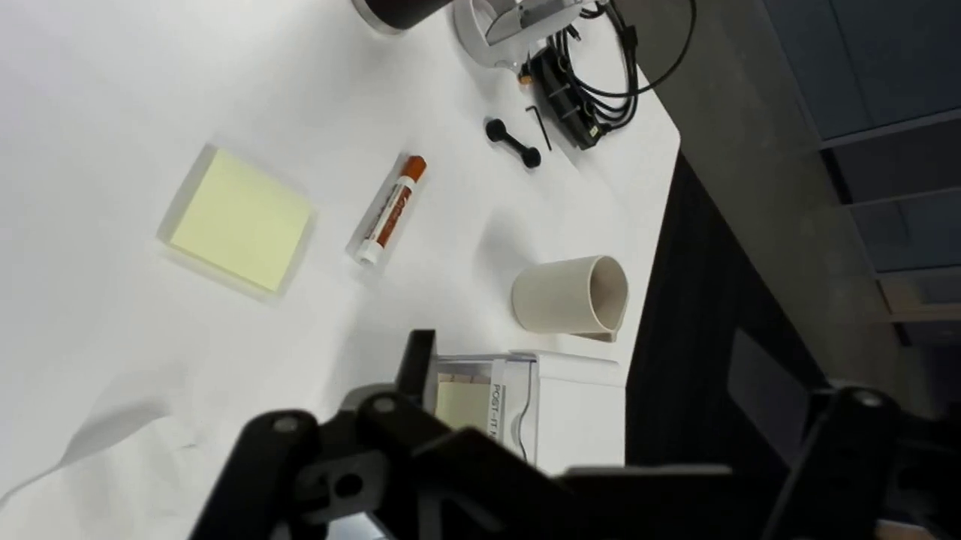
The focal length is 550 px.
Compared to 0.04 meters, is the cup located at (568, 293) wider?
yep

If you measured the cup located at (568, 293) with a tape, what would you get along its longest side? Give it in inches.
4.7 inches

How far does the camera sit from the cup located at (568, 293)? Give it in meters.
0.542 meters

